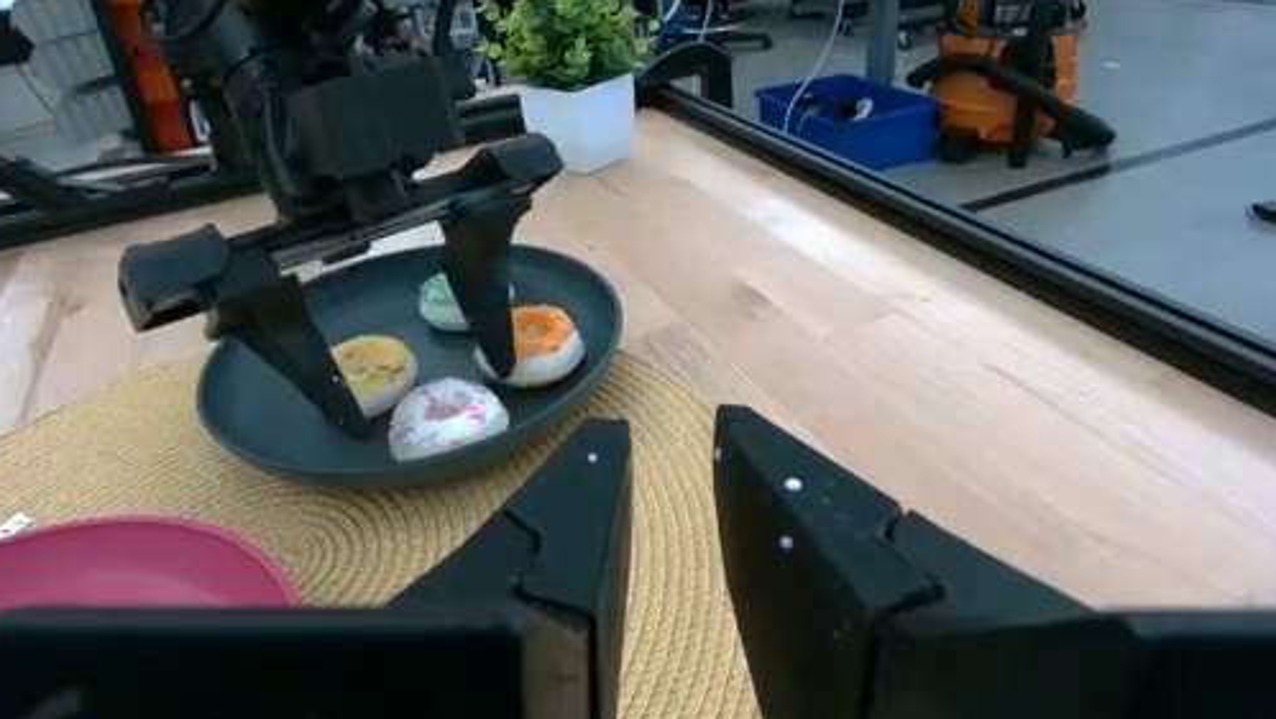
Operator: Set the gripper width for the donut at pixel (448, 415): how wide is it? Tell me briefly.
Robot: Around 4.5 cm across.
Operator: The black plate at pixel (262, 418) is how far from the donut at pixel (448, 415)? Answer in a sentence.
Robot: That's roughly 9.4 cm.
